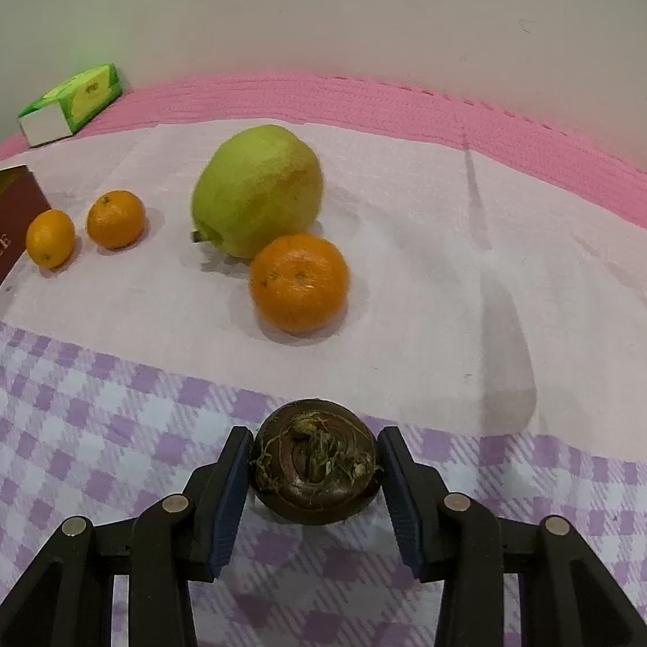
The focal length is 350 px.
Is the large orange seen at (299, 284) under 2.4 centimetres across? No
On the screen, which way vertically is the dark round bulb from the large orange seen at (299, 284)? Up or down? Down
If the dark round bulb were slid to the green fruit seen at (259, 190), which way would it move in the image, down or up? Up
